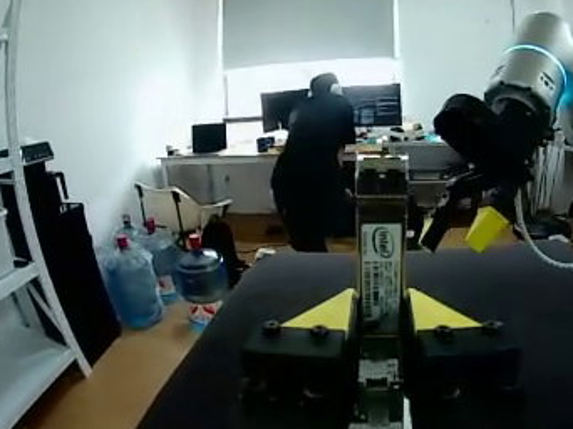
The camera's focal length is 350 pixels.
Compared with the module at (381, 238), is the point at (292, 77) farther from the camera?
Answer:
Yes.
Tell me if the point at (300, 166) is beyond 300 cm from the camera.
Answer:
No.
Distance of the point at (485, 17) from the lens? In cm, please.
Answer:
232.1 cm.
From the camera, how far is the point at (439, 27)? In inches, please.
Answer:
97.3 in.
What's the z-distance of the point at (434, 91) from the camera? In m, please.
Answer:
2.650 m.
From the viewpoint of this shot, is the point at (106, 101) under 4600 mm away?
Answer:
Yes.
